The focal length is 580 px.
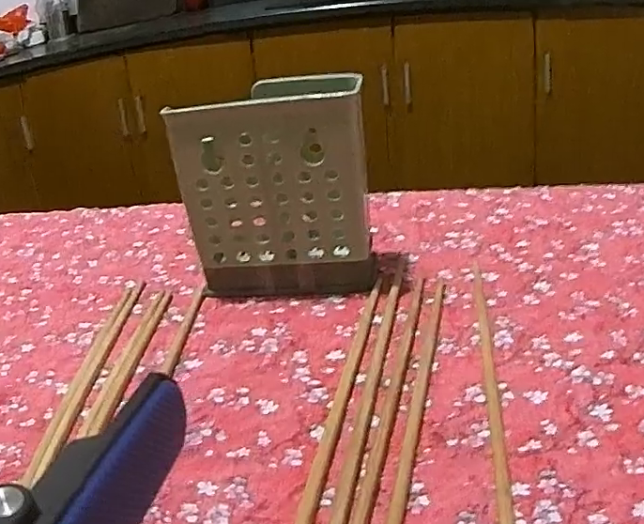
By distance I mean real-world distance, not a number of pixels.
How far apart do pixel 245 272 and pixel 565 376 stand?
236 mm

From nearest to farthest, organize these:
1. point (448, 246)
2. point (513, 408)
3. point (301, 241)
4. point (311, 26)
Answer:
point (513, 408)
point (301, 241)
point (448, 246)
point (311, 26)

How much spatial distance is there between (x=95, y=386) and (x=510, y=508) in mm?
262

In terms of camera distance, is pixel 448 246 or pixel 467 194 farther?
pixel 467 194

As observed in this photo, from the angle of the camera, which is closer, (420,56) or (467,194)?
(467,194)

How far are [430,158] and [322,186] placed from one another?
124.4cm

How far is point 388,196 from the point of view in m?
0.56

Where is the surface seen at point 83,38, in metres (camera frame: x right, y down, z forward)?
(-0.828, -0.713, 1.714)

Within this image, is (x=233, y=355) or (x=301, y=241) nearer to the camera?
(x=233, y=355)

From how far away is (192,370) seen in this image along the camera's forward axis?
0.36 meters

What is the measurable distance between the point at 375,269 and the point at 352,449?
180 millimetres

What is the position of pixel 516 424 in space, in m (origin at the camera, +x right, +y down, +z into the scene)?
(0.097, 0.085, 0.276)

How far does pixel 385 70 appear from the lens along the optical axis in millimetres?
1463

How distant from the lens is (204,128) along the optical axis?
0.37 m

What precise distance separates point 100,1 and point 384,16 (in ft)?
3.91

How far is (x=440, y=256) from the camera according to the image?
446mm

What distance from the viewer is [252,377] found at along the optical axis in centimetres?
34.4

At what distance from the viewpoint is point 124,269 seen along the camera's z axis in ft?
1.62

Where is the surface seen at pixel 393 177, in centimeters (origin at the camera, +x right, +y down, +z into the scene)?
(20.1, -23.6, 160.5)

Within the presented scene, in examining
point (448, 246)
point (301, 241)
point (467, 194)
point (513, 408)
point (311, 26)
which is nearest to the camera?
point (513, 408)

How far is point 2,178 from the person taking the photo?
1740 mm

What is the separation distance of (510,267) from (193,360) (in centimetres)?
23.7

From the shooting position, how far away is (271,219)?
0.40 meters
